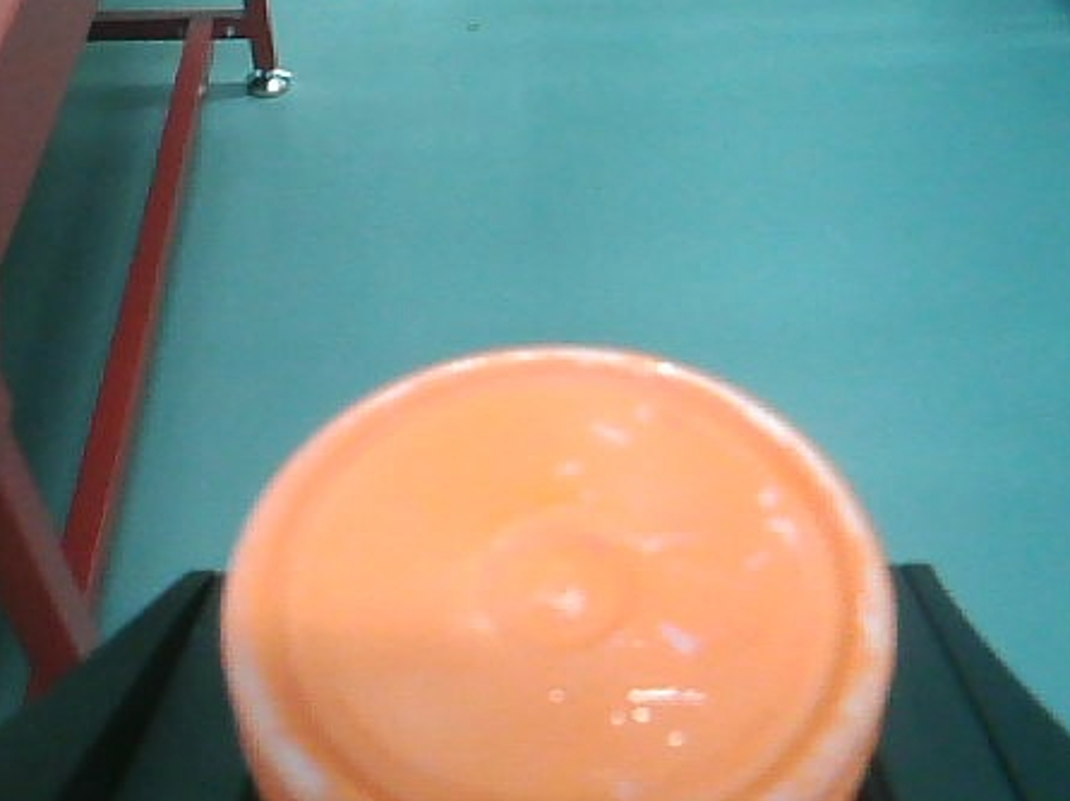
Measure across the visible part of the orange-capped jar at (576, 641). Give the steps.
Real size ≈ 5.0 cm
Opposite edges: (221, 641), (893, 641)
Size in the image = 893 − 221 = 672 px
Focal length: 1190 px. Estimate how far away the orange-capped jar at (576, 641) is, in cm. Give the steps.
Distance = focal length × real size ÷ size in the image = 1190 × 5.0 ÷ 672 = 8.9 cm
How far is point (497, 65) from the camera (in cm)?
213.8
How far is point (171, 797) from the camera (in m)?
0.095
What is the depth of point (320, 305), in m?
1.674
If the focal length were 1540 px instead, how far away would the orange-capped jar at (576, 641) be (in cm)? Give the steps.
Distance = focal length × real size ÷ size in the image = 1540 × 5.0 ÷ 672 = 11.5 cm
